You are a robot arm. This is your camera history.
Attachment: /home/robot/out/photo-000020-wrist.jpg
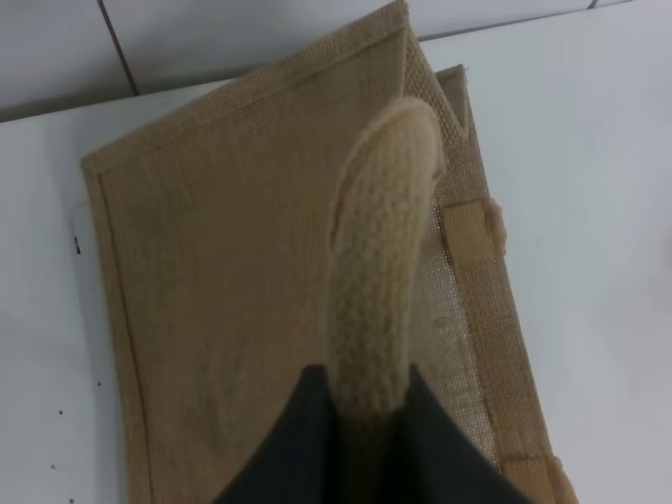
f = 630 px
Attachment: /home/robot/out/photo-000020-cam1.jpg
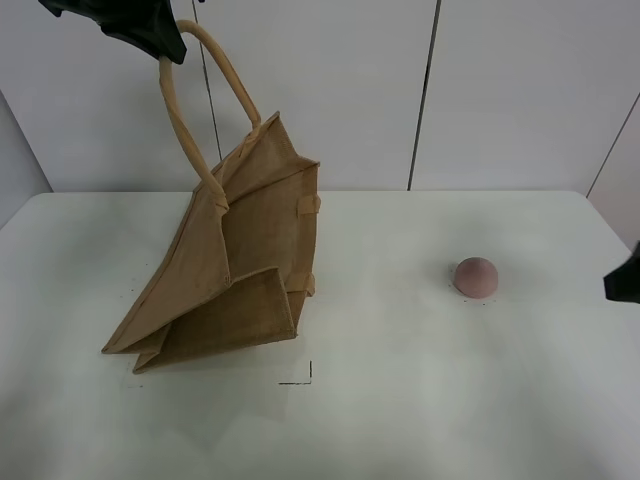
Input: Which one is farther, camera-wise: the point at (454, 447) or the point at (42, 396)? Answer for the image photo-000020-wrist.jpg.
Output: the point at (42, 396)
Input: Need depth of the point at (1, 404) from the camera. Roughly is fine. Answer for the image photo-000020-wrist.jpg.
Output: about 36 cm
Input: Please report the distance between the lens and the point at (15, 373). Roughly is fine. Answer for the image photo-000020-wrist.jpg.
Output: about 37 cm
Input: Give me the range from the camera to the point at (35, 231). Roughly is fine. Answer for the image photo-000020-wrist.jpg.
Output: about 38 cm
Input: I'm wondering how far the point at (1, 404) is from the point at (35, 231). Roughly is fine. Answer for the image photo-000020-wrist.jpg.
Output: about 10 cm
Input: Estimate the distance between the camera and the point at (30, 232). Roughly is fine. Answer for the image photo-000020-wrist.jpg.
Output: about 38 cm
